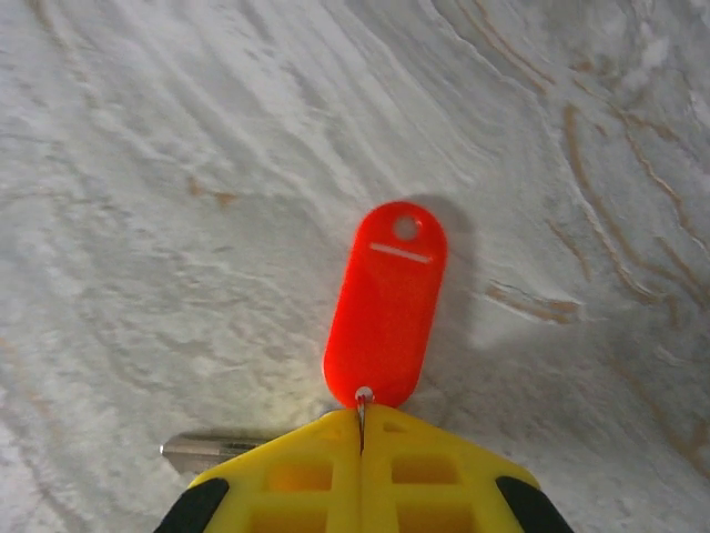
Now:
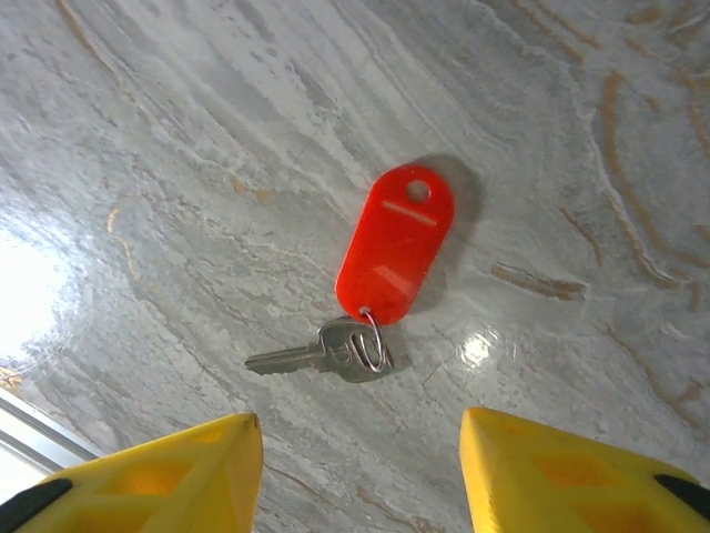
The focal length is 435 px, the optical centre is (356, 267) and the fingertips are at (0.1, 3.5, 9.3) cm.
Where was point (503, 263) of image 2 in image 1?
[497, 281]
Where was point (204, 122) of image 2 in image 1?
[170, 112]
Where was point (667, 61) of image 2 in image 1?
[603, 99]
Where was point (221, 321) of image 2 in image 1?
[110, 392]
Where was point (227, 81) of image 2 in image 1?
[211, 73]
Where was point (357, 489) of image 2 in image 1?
out of view
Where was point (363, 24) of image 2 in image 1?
[363, 42]
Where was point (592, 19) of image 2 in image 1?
[548, 63]
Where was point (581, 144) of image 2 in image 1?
[554, 159]
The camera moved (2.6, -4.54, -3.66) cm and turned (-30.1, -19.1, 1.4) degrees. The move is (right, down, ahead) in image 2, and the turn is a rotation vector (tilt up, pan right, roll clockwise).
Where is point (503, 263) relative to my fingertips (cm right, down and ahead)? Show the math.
In image 1: (497, 281)
Lens distortion: small
With the camera's turn undone = (497, 281) rotated by (30.1, 19.1, -1.4) degrees = (726, -2)
Disparity in y = -2 − 263 = -265 px
Pixels from centre = -2 − 267 = -269 px
Depth = (focal length × move down − pixels from centre × move ahead) / disparity = (435 × (-4.54) − (-269) × (-3.66)) / (-265) = (-1974.9 − 984.54) / (-265) = -2959.44 / (-265) = 11.2 cm
Right of the camera = (x − centre x) × depth / focal length = (503 − 356) × 11.2 / 435 = 3.8 cm
Down from the camera = (y − centre y) × depth / focal length = (263 − 267) × 11.2 / 435 = -0.1 cm
Offset = (right, down, depth) − fingertips = (3.8, -0.1, 11.2) − (0.1, 3.5, 9.3) = (3.7, -3.6, 1.9) cm
Between the fingers? no
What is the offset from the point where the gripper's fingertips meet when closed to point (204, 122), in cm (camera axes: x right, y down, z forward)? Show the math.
In image 1: (170, 112)
Lens distortion: small
With the camera's turn undone = (170, 112) rotated by (30.1, 19.1, -1.4) degrees = (279, -200)
Disparity in y = -200 − 122 = -322 px
Pixels from centre = -200 − 267 = -467 px
Depth = (focal length × move down − pixels from centre × move ahead) / disparity = (435 × (-4.54) − (-467) × (-3.66)) / (-322) = (-1974.9 − 1709.22) / (-322) = -3684.12 / (-322) = 11.4 cm
Right of the camera = (x − centre x) × depth / focal length = (204 − 356) × 11.4 / 435 = -4.0 cm
Down from the camera = (y − centre y) × depth / focal length = (122 − 267) × 11.4 / 435 = -3.8 cm
Offset = (right, down, depth) − fingertips = (-4.0, -3.8, 11.4) − (0.1, 3.5, 9.3) = (-4.1, -7.3, 2.1) cm
Between the fingers? no
